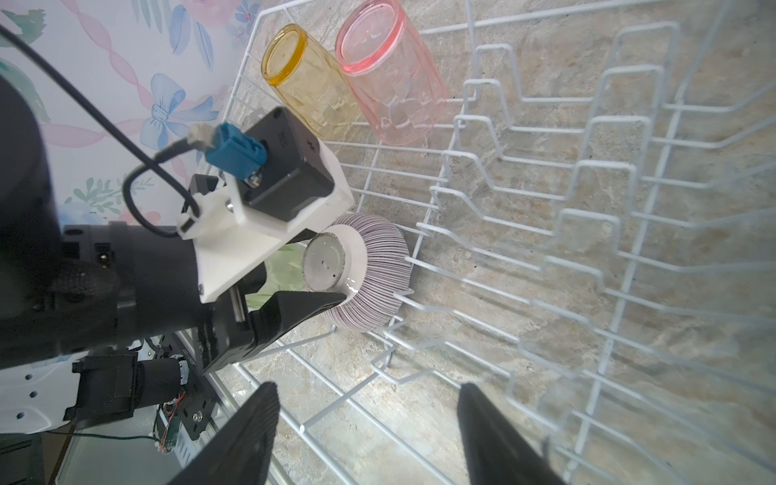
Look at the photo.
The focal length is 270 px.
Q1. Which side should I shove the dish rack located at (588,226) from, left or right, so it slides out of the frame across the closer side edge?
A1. Left.

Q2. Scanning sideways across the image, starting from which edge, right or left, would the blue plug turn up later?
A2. Right.

